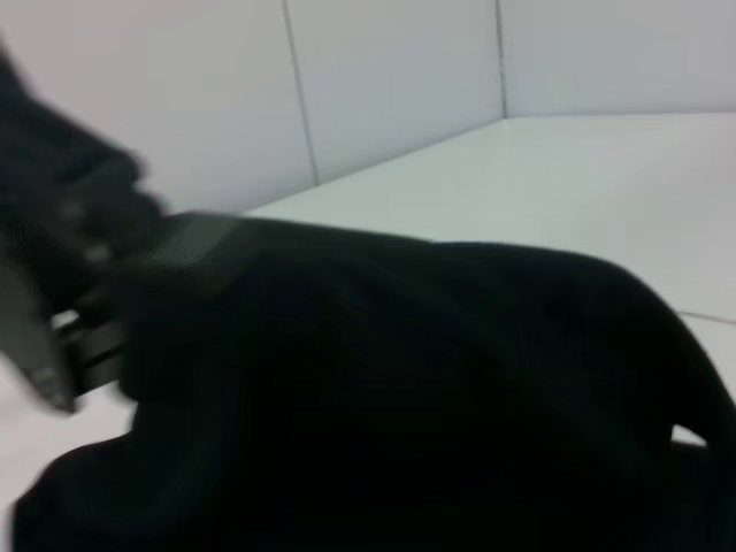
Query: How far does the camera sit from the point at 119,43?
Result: ~75.0 centimeters
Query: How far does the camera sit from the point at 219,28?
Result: ~81.9 centimeters
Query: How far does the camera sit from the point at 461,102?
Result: ~110.8 centimeters
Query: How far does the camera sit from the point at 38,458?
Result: ~38.4 centimeters
